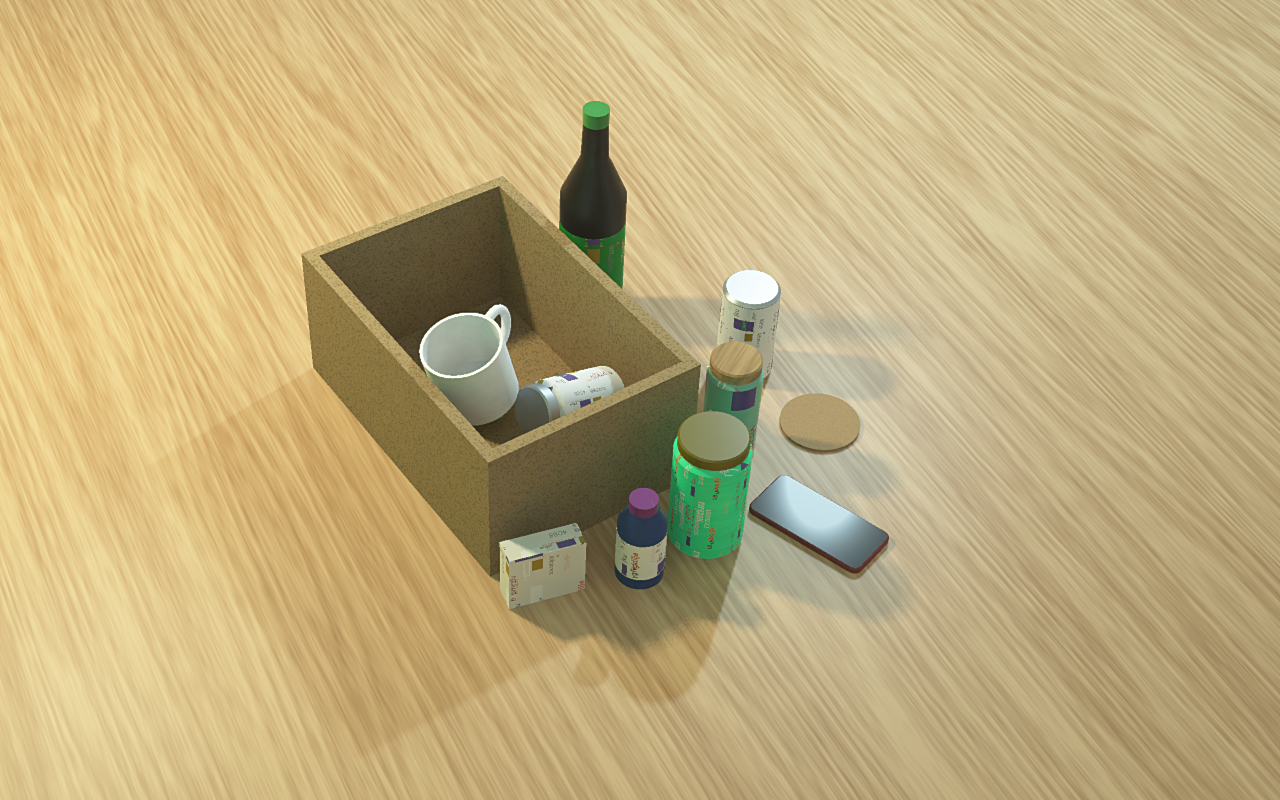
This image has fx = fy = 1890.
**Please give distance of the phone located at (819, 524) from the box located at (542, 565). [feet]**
1

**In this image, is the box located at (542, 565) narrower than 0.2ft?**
no

